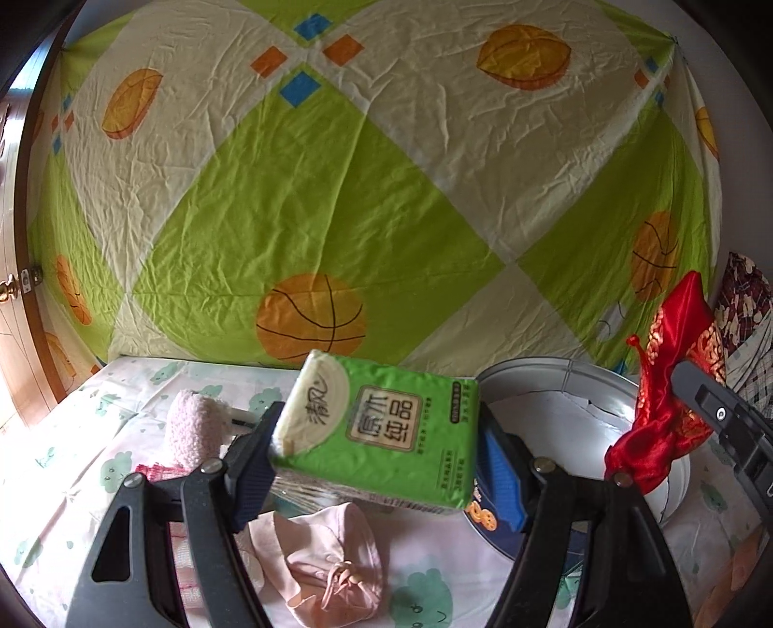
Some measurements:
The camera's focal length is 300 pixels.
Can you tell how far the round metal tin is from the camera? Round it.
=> 13 in
